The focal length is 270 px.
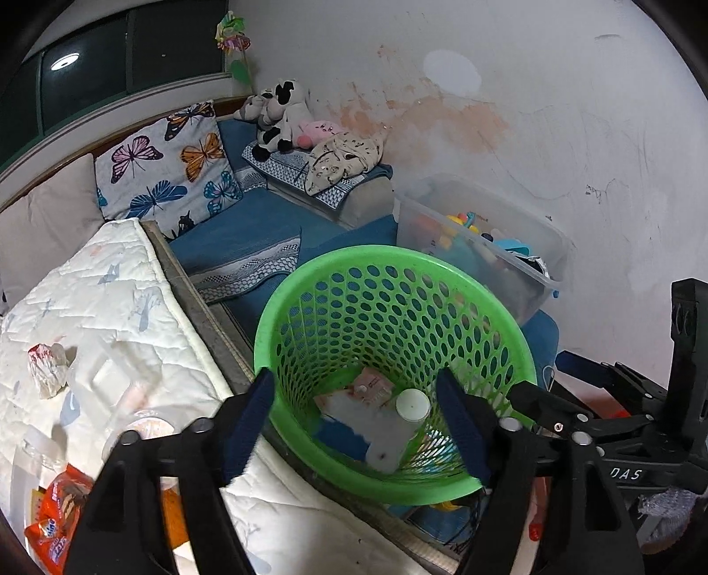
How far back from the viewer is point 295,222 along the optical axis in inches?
36.63

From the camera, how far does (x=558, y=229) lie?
1.950 ft

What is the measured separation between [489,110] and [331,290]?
2.325 feet

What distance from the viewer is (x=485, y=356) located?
0.298 m

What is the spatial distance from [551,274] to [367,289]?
0.500m

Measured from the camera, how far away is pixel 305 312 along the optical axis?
0.290 meters

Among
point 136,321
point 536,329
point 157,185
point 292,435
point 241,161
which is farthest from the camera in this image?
point 241,161

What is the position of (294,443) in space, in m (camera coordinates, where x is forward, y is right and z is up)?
(0.161, -0.039, -0.094)

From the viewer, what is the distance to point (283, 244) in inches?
31.83

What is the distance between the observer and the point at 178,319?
8.95 inches

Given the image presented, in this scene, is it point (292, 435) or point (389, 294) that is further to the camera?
point (389, 294)

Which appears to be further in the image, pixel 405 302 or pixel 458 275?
pixel 405 302

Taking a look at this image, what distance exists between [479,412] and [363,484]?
0.360 ft

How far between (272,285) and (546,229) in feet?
2.572

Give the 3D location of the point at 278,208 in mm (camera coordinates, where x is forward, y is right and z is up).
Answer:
(1001, -294, 362)

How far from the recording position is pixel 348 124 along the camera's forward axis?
3.025ft

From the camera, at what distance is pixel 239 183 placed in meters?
1.074

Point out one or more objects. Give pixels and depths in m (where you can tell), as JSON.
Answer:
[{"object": "quilted mattress", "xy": [133, 310], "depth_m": 0.226}, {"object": "clear toy bin", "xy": [509, 248]}, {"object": "green basket", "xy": [310, 283], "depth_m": 0.275}, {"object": "milk carton", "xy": [376, 429], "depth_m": 0.382}]
